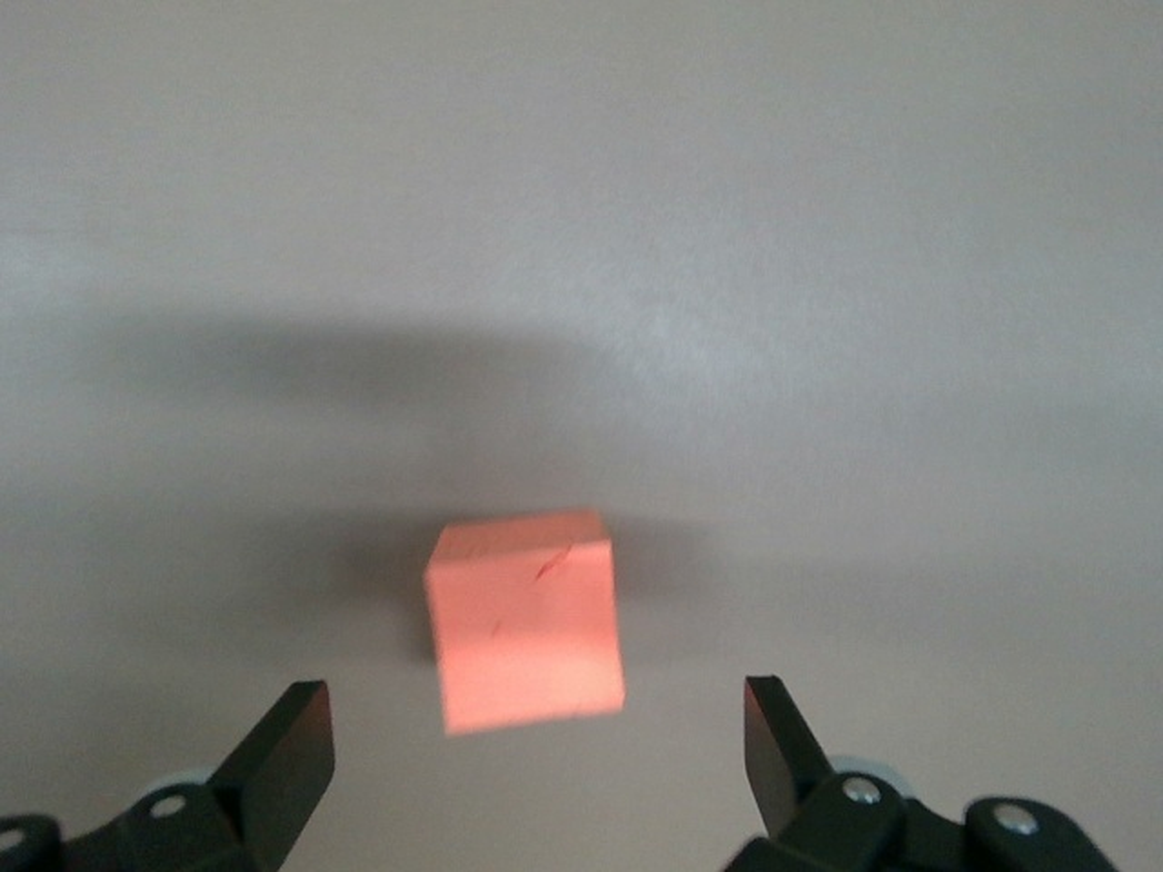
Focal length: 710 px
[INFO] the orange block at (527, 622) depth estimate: 24.0 cm
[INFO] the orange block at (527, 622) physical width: 6.2 cm
